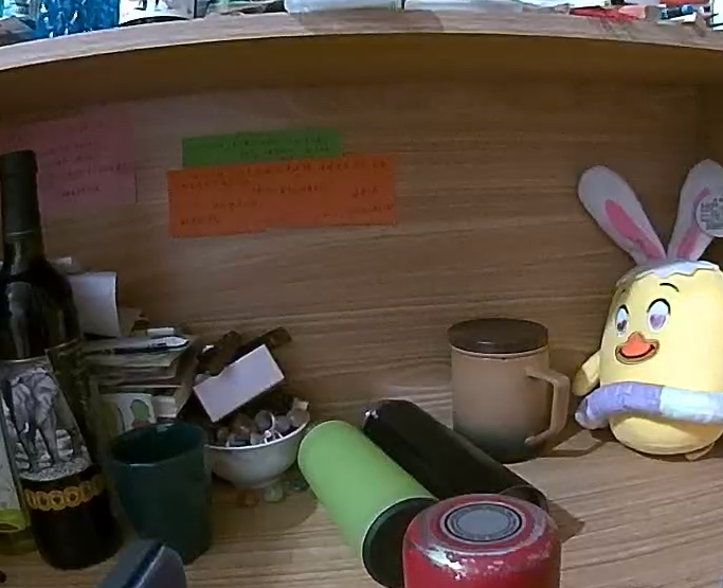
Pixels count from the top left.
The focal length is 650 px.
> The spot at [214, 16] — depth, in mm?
around 358 mm
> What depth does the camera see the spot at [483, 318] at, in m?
around 0.626 m
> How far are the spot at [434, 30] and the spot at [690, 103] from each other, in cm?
around 38.5 cm
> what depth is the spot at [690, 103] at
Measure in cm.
around 60.0 cm
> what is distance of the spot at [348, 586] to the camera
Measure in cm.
around 39.6 cm
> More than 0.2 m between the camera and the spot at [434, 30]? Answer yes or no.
yes
